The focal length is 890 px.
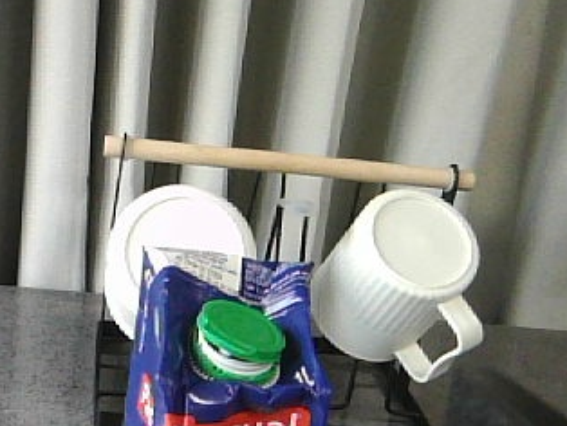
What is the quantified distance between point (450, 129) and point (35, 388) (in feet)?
1.266

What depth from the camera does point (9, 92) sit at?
2.282 ft

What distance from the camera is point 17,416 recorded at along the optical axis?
0.551 metres

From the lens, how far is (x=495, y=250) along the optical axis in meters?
0.828

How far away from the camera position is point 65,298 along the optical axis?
2.350ft

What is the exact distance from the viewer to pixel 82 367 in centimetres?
61.8

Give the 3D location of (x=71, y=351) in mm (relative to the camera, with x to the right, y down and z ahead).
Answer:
(-154, 101, 637)

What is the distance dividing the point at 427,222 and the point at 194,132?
9.44 inches

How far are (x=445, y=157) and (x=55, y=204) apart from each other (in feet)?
1.050

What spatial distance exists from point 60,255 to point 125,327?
197mm

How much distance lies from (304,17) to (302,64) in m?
0.036

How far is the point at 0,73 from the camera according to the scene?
685 mm

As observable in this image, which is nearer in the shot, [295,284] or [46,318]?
[295,284]

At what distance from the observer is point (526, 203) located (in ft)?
2.655

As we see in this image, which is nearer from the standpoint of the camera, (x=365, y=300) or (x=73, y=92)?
(x=365, y=300)

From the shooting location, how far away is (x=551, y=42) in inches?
30.61

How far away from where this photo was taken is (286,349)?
11.59 inches

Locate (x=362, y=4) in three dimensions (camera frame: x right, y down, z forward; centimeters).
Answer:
(5.9, -15.9, 69.0)

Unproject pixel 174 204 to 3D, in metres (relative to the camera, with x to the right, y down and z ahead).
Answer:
(-0.062, -0.005, 0.502)

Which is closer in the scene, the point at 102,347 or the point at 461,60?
the point at 102,347

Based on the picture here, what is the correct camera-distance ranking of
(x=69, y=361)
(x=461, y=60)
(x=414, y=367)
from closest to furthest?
(x=414, y=367), (x=69, y=361), (x=461, y=60)

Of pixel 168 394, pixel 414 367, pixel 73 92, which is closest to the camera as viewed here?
pixel 168 394

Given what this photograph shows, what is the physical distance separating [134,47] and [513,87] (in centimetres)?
32.3
